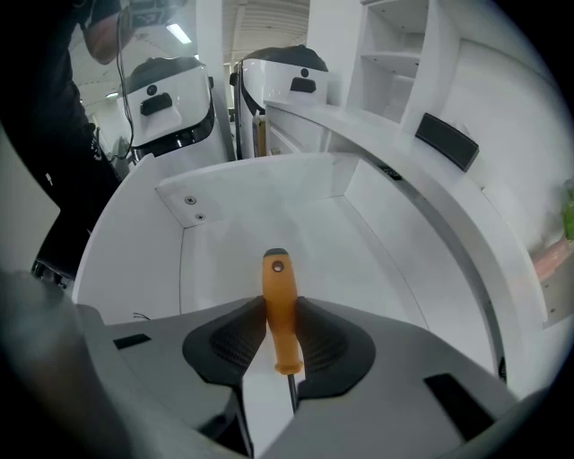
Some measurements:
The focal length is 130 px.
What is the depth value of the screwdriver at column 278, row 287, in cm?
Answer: approx. 10.3 cm
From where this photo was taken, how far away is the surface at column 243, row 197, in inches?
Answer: approx. 7.0 in
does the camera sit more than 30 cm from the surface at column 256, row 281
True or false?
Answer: false
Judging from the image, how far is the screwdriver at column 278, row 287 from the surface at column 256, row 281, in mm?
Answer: approx. 52 mm
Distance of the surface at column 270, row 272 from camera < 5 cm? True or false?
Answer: false
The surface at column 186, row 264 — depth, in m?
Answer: approx. 0.152 m
